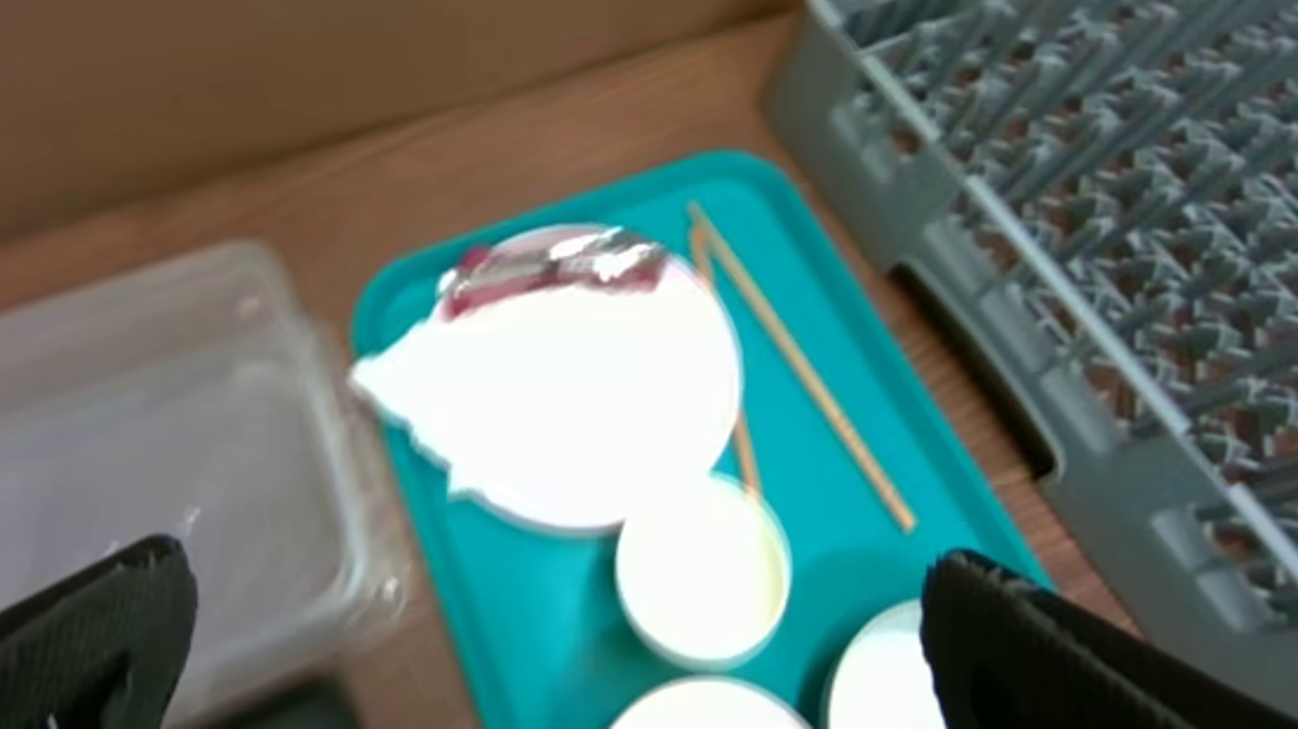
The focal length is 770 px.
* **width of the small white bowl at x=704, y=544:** 0.076 metres.
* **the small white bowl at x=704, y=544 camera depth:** 0.348 metres.
